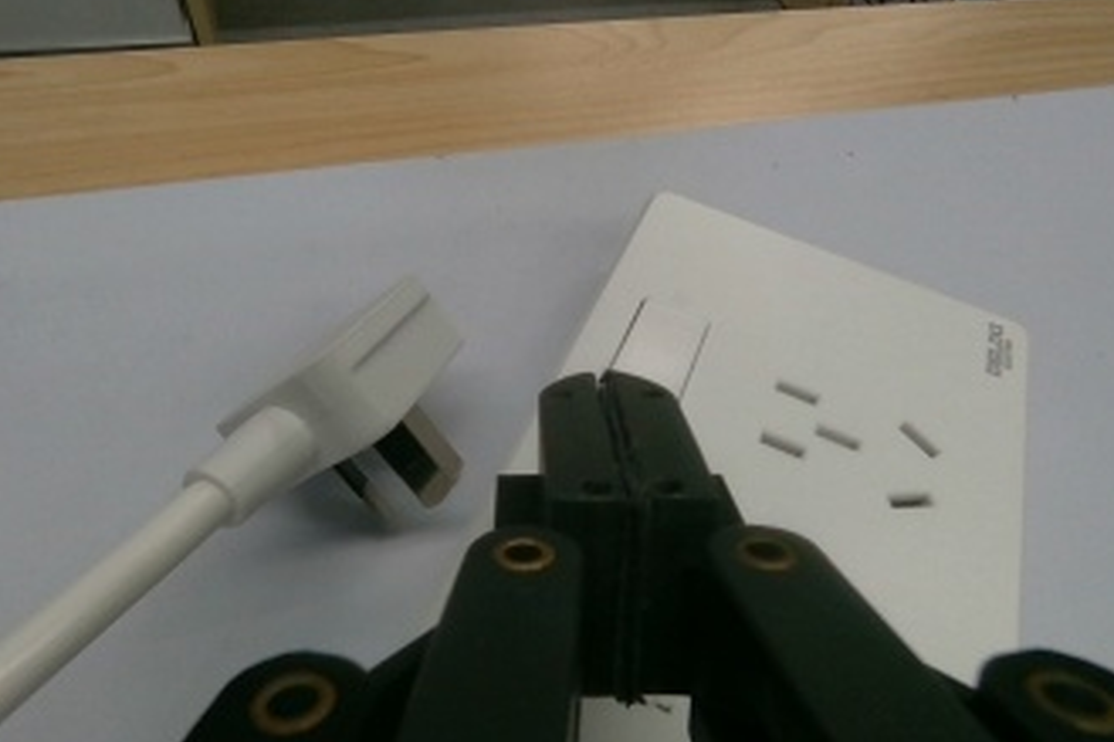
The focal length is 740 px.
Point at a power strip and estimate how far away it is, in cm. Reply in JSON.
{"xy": [824, 479], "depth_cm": 12.6}
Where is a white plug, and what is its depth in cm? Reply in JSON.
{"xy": [360, 401], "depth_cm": 11.3}
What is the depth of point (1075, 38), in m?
0.327
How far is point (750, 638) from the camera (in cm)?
6.2
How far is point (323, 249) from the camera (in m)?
0.178
